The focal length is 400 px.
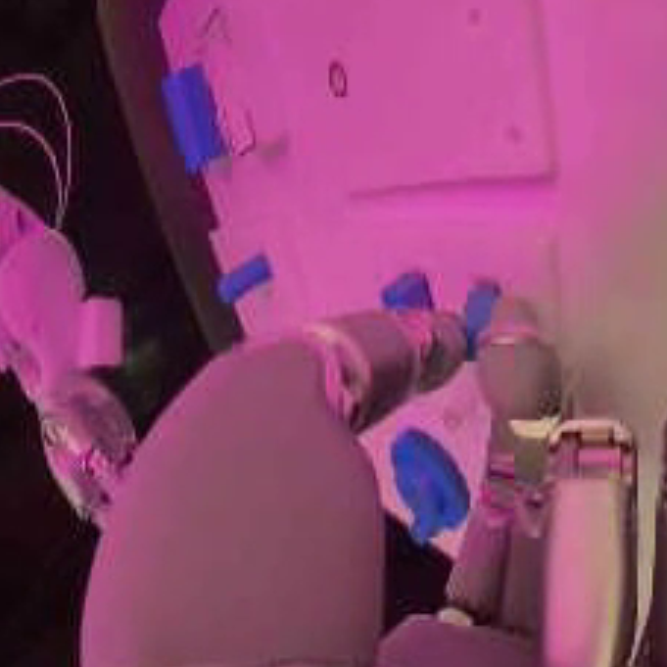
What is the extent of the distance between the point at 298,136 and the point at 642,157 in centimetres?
16.9

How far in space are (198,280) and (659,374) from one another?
0.543 m

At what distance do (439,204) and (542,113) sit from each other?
0.055 meters

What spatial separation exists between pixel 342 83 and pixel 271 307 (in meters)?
0.171

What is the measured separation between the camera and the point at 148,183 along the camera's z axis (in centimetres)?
60.6

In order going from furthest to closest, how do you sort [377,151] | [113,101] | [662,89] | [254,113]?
[113,101], [254,113], [377,151], [662,89]

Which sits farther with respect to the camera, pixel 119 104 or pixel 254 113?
pixel 119 104

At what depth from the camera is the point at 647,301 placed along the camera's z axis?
94mm

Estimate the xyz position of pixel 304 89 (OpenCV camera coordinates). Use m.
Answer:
(-0.017, -0.095, 0.185)

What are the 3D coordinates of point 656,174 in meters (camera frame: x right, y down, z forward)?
(0.084, -0.038, 0.081)

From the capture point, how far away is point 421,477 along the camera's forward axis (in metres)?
0.220

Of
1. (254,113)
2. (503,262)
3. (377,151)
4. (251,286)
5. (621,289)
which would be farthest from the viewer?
(251,286)

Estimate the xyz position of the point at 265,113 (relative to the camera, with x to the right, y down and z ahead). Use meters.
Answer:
(-0.040, -0.096, 0.209)

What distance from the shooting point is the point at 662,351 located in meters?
0.094

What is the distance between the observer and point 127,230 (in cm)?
60.2

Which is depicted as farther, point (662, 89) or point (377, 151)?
point (377, 151)

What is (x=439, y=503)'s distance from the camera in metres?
0.217

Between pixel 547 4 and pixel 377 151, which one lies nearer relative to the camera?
pixel 547 4

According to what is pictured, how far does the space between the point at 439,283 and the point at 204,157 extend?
0.673ft

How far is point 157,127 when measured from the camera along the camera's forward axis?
18.06 inches

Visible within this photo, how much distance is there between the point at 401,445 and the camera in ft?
0.774

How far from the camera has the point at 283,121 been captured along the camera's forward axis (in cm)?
21.4
